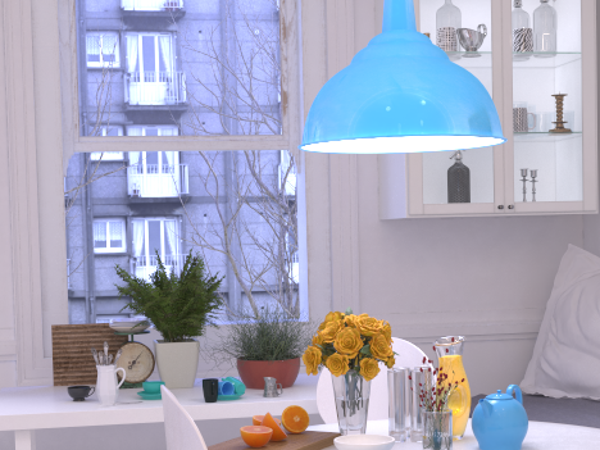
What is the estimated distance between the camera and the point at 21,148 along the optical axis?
462cm

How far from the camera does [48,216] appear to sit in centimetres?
468

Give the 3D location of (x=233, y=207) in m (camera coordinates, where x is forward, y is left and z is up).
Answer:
(8.18, 0.48, 0.13)

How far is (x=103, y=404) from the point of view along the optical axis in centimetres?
381

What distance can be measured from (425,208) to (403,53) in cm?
163

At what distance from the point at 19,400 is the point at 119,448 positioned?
0.84 meters

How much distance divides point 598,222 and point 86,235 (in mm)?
4077

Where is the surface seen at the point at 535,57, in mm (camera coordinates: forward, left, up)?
(4673, -948, 675)

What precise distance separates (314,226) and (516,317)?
0.99m

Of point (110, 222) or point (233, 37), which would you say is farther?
point (110, 222)

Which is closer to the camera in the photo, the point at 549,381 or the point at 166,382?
the point at 166,382

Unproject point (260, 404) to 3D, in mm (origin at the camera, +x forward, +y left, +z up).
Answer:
(3786, 131, -603)

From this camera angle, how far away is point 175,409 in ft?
7.93

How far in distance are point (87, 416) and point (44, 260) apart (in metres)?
1.17

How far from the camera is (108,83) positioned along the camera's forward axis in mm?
4849

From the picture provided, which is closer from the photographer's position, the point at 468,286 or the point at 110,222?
the point at 468,286

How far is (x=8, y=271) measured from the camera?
181 inches

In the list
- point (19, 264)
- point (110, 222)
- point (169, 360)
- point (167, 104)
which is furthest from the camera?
point (110, 222)

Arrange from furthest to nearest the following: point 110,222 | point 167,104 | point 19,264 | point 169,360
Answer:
1. point 110,222
2. point 167,104
3. point 19,264
4. point 169,360

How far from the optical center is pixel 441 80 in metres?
2.93

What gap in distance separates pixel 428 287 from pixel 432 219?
0.97 ft

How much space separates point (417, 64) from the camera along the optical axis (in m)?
2.95

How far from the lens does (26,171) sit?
462cm
